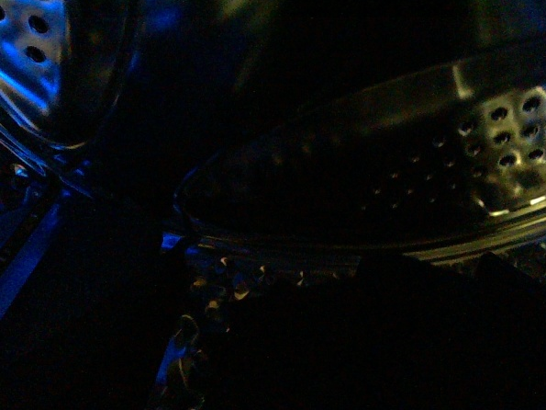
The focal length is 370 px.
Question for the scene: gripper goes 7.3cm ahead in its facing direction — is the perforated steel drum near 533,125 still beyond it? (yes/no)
Yes
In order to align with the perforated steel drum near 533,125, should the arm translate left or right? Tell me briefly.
That's right.
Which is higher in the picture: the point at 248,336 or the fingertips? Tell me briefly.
In the picture, the fingertips appear higher than the point at 248,336.
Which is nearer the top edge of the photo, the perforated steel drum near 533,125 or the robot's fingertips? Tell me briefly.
The perforated steel drum near 533,125 is closer to the top edge than the robot's fingertips.
